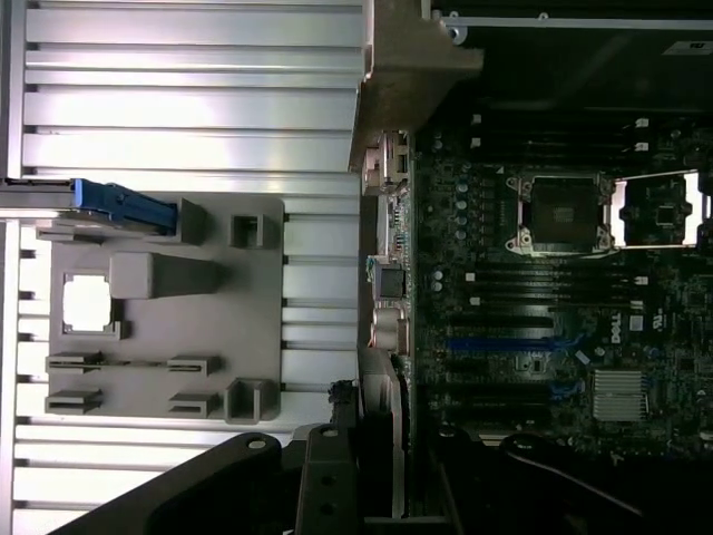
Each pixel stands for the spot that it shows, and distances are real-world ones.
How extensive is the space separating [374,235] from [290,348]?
132mm

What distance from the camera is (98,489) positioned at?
1.370 feet

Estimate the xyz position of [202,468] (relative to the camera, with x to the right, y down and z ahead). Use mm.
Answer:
(-32, 40, 90)

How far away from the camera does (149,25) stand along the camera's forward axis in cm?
41.9

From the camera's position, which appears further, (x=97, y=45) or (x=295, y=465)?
(x=97, y=45)

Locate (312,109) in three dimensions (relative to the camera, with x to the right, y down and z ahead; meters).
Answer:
(-0.040, -0.154, 0.412)

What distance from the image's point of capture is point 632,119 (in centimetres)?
38.4

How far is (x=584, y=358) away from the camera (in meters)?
0.39

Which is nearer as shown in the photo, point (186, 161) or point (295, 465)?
point (295, 465)

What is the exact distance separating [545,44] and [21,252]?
482mm

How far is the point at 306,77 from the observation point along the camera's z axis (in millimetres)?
413

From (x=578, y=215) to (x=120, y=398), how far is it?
0.45m

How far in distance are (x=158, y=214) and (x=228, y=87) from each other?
154 mm

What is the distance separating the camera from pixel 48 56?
42.2 centimetres

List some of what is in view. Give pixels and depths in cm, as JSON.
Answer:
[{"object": "grey holder", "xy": [257, 300], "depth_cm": 40.8}, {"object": "motherboard", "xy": [535, 336], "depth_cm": 38.8}, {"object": "gpu", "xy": [382, 435], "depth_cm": 12.0}]

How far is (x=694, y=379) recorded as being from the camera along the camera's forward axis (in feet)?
1.27

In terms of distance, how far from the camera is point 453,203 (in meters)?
0.39

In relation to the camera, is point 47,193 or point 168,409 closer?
point 47,193
